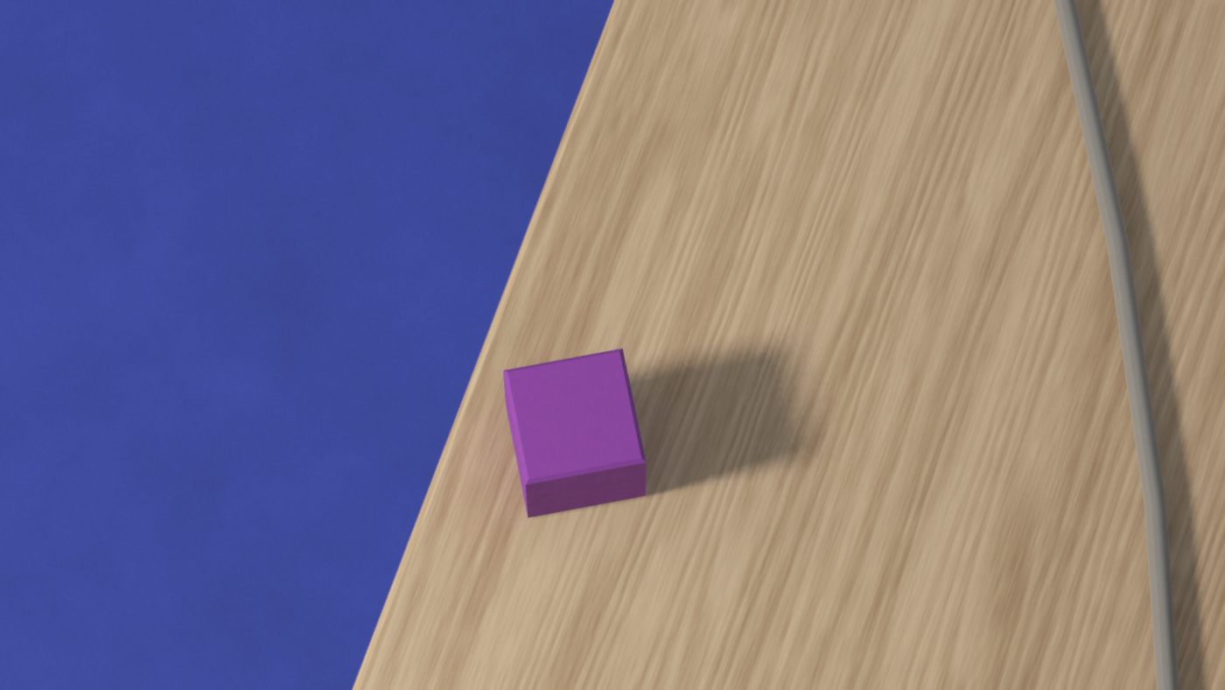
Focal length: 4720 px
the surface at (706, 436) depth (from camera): 1.201 m
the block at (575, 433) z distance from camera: 1.170 m
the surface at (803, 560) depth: 1.191 m
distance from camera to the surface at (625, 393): 1.173 m
